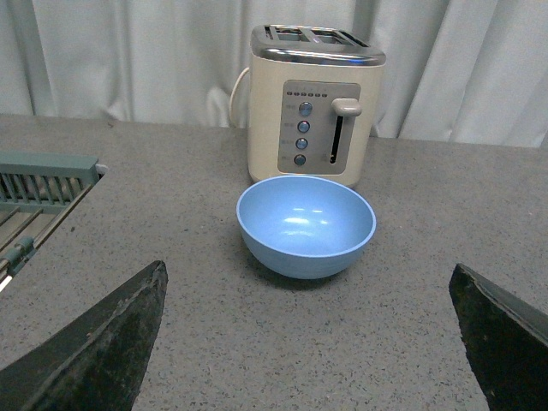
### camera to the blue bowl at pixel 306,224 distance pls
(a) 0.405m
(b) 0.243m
(a) 0.405m

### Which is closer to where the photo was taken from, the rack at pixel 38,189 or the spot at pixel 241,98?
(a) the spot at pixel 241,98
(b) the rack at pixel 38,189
(b) the rack at pixel 38,189

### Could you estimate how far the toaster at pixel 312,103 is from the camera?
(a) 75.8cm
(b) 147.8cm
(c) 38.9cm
(c) 38.9cm

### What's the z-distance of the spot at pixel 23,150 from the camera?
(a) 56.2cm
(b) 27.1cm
(a) 56.2cm

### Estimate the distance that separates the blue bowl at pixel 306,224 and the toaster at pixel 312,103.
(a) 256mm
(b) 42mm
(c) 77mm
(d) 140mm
(d) 140mm

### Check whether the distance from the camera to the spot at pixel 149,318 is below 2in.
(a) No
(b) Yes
(a) No

